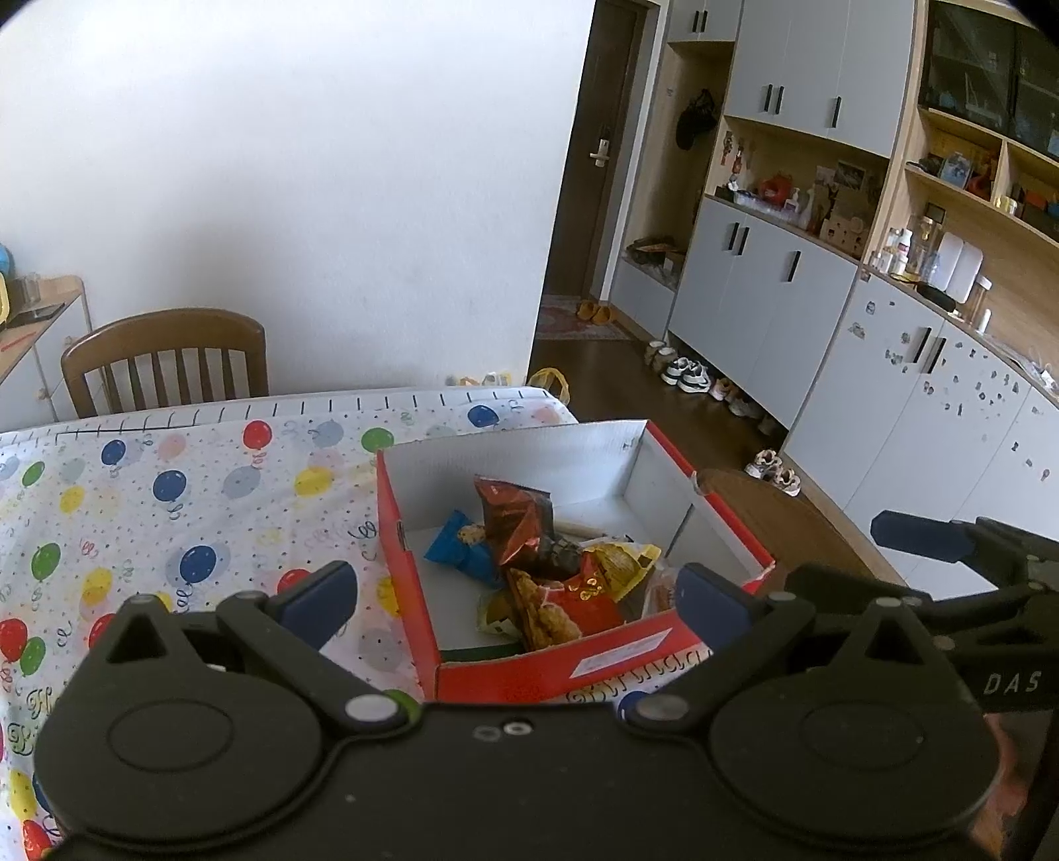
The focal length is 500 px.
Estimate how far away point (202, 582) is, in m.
0.364
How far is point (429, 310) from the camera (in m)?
1.250
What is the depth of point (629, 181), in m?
2.551
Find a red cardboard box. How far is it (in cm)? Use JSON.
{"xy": [612, 476], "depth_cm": 52.2}
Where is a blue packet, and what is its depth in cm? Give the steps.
Position in the image: (454, 548)
Endpoints: (461, 571), (480, 526)
Size in pixels = sqrt((480 - 461)**2 + (571 - 526)**2) = 49 px
True size ~ 4.3 cm
Distance from the camera = focal length * true size / size in pixels = 500 * 4.3 / 49 = 43.9 cm
